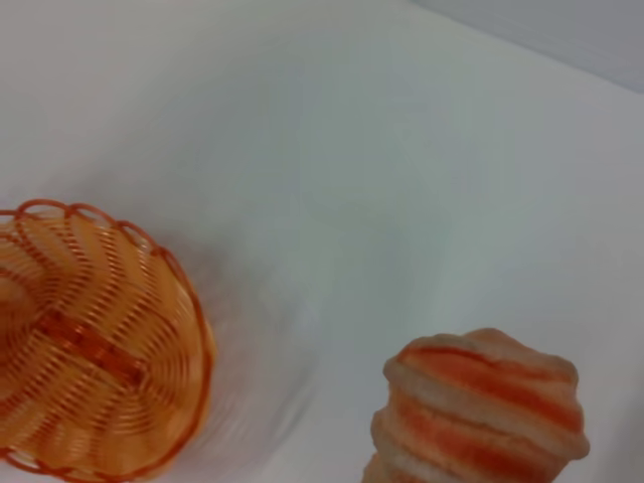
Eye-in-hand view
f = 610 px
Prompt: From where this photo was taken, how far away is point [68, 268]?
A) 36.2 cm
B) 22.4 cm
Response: A)

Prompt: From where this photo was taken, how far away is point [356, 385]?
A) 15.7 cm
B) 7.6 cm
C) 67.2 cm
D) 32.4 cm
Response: D)

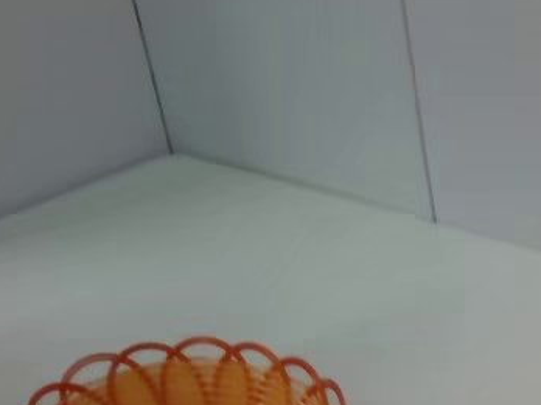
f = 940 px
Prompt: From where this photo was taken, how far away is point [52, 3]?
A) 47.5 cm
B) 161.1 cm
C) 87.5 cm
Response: C)

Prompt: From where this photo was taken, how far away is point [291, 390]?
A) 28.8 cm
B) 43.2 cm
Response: B)

